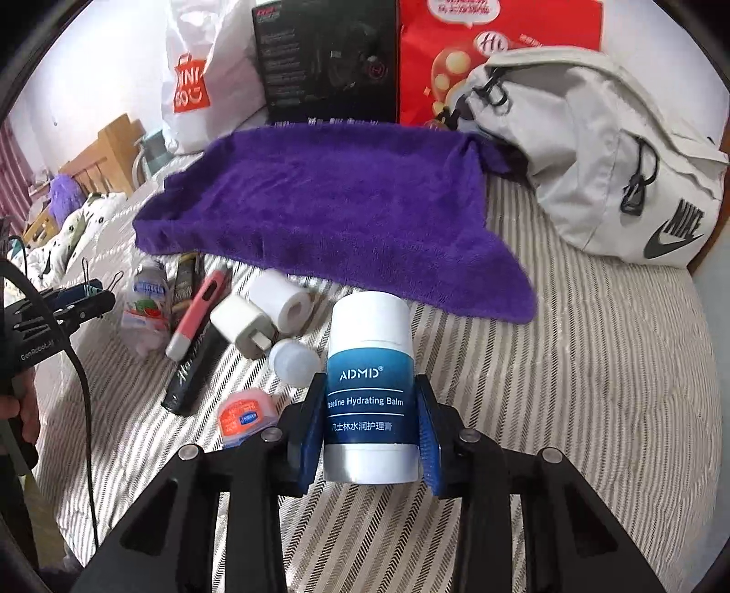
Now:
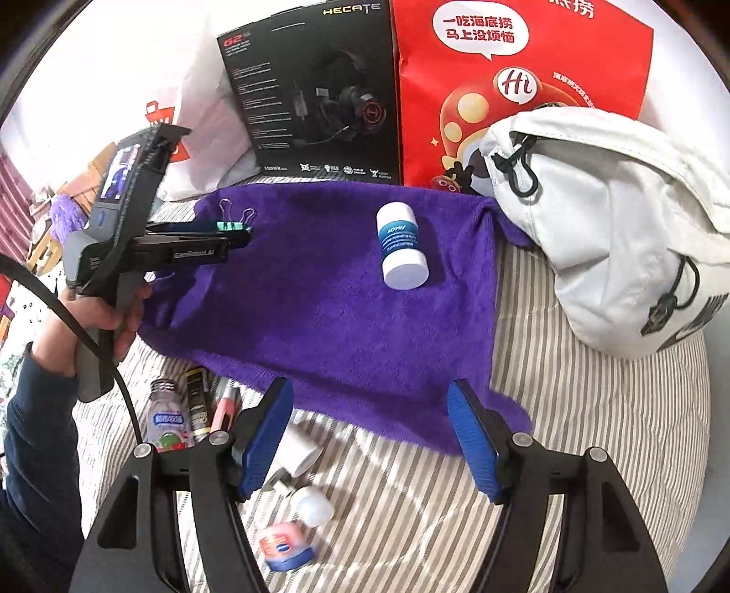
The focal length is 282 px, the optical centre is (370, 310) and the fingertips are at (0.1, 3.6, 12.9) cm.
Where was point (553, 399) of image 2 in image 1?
[551, 281]
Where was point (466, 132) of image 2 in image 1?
[453, 81]
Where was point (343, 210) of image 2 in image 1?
[346, 143]
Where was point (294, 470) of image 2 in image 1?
[278, 321]
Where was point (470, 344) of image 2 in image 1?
[465, 222]
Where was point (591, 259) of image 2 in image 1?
[563, 162]
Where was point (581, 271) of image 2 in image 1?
[557, 177]
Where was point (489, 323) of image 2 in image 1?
[480, 208]
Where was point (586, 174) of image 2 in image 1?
[548, 93]
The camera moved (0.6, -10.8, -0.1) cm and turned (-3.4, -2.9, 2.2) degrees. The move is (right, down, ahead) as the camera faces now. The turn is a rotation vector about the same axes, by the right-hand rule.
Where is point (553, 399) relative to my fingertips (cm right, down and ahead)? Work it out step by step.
Same point in image 1: (551, 281)
Lens distortion: too large to triangulate
Depth ≈ 17.7 cm
Right of the camera ≈ 14.2 cm
Down from the camera ≈ 6.9 cm
Offset = (right, down, depth) − fingertips = (14.2, 6.9, 17.7) − (0.1, 3.6, 12.9) = (14.1, 3.3, 4.8) cm
Between the fingers? no
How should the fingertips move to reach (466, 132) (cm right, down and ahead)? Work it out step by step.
Same point in image 1: (453, 81)
Lens distortion: too large to triangulate
Depth ≈ 20.2 cm
Right of the camera ≈ 8.5 cm
Down from the camera ≈ -15.8 cm
Offset = (right, down, depth) − fingertips = (8.5, -15.8, 20.2) − (0.1, 3.6, 12.9) = (8.4, -19.4, 7.3) cm
Between the fingers? no
